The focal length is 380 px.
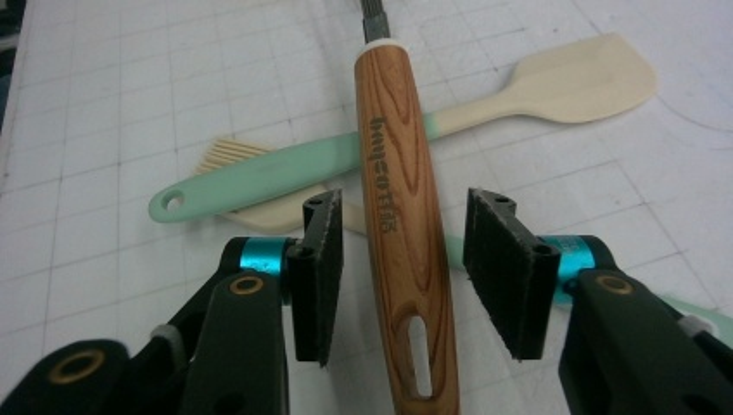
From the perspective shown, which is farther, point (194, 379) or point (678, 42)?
point (678, 42)

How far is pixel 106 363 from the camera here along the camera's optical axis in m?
0.05

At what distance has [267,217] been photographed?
0.13 m

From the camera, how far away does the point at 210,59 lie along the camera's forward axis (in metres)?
0.18

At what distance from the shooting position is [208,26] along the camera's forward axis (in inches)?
7.39

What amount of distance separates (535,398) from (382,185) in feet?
0.25

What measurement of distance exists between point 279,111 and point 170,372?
12.2cm

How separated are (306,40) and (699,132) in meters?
0.17

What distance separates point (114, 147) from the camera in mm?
157

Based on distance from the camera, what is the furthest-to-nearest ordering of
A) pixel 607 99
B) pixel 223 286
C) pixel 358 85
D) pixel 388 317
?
pixel 607 99, pixel 358 85, pixel 388 317, pixel 223 286

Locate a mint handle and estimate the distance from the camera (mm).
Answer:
(275, 177), 129 mm

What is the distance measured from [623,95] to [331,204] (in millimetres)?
139

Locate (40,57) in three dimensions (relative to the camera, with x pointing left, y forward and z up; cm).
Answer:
(16.0, 18.4, 7.3)

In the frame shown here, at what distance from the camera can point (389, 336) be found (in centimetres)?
9.6

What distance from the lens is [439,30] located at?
0.589ft

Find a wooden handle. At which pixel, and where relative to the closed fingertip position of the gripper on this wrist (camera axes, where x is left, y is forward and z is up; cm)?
[393,173], offset (0.1, -0.2, 1.6)

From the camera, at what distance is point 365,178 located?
11.7 centimetres

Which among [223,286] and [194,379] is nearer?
[194,379]

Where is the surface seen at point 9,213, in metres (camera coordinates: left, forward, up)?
(0.139, 0.146, -0.003)
